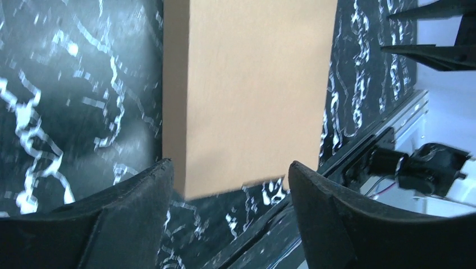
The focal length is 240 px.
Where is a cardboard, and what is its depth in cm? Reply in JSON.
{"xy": [247, 47], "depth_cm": 21.5}
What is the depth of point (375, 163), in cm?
49.4
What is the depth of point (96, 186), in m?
0.222
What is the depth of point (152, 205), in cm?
11.1
